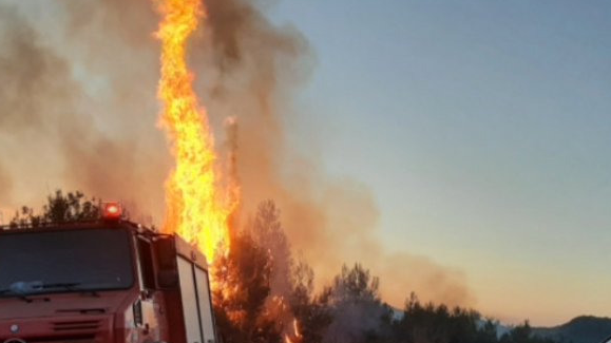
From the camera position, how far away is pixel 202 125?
30.4 m

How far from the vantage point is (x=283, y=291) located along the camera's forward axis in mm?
41807

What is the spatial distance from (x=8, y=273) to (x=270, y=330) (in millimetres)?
29376

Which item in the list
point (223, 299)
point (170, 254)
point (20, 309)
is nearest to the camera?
point (20, 309)

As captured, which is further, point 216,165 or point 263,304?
point 263,304

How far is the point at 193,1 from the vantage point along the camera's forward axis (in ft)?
99.4

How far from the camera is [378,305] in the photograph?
5181 cm

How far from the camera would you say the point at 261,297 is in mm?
37605

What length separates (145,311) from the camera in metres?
8.64

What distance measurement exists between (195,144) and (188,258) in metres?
19.5

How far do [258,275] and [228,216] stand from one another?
3.97 metres

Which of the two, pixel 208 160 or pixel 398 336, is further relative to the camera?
pixel 398 336

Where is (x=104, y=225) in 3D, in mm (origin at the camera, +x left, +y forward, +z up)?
(2192, 8859, -588)

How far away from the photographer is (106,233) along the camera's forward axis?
348 inches

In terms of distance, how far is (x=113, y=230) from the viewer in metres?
8.88

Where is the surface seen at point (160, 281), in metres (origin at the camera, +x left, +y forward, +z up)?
(1.62, 9.12, -1.23)

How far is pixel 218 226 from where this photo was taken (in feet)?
111

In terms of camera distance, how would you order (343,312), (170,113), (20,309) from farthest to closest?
(343,312) → (170,113) → (20,309)

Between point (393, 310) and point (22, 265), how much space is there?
48.6m

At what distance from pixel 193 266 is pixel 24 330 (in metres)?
4.25

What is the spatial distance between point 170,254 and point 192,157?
68.9ft

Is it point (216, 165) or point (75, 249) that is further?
point (216, 165)

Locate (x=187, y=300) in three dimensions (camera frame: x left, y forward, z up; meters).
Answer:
(1.53, 10.49, -1.66)
